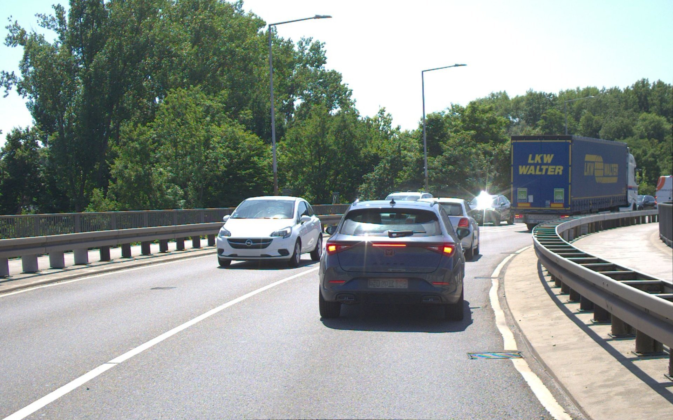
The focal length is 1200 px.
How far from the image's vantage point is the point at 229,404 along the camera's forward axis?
8.71 meters

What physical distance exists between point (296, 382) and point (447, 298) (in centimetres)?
388

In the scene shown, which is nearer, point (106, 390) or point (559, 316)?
point (106, 390)

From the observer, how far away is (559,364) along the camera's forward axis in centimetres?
1020

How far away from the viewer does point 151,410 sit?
8.49 meters

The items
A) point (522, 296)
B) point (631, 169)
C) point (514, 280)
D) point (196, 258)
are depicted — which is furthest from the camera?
point (631, 169)

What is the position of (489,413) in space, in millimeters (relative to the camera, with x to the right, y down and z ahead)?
(1082, 1435, 8359)

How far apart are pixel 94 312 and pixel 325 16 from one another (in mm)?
34427

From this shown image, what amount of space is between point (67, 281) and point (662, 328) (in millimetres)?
13860

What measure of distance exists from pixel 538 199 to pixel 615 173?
7.99 meters

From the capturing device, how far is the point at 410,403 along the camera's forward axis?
8.72 m

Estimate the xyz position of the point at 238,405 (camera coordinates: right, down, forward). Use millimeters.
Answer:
(-687, 1422, 8595)

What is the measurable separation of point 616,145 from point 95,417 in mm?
50654

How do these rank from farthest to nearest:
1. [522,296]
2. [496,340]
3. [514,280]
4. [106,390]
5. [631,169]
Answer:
[631,169] > [514,280] > [522,296] > [496,340] > [106,390]

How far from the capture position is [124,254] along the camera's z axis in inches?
1099

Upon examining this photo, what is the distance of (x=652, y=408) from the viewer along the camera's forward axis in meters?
7.93

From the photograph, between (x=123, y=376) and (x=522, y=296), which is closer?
(x=123, y=376)

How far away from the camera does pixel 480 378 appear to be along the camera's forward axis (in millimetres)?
9976

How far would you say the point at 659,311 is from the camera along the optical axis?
8.16m

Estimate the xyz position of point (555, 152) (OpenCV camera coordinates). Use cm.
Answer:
(911, -217, 4953)

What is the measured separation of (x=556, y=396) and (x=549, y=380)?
0.84 meters

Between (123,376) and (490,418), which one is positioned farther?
(123,376)

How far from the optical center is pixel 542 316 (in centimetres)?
1430
